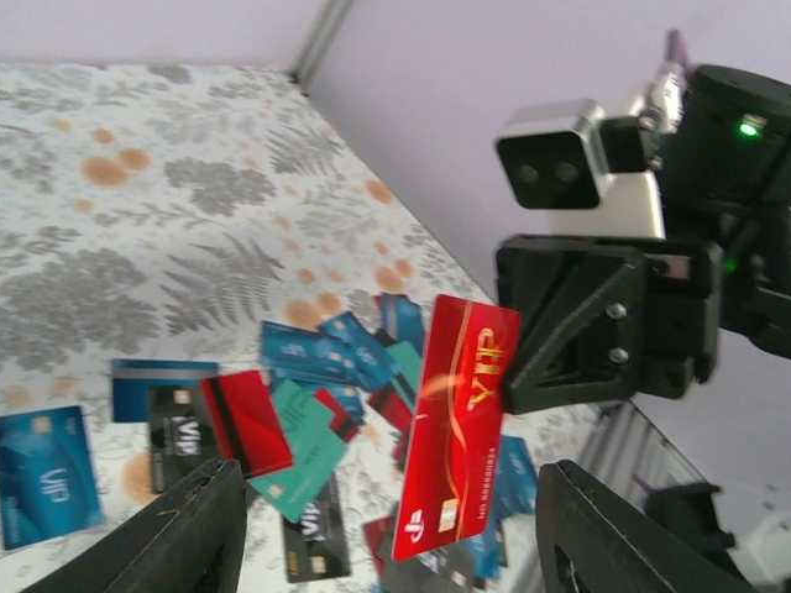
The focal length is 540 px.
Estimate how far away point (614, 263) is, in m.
0.22
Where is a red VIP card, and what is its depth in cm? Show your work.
Position in the image: (473, 336)
Endpoints: (437, 548), (478, 303)
Span in pixels = √((478 - 437)² + (548 - 303)²) = 248 px
True span ≈ 8.4 cm
Depth = focal length · true span / span in pixels = 540 · 8.4 / 248 = 18.3 cm
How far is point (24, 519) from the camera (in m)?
0.32
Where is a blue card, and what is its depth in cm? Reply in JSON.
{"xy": [139, 376], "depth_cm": 41.0}
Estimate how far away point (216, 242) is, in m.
0.54
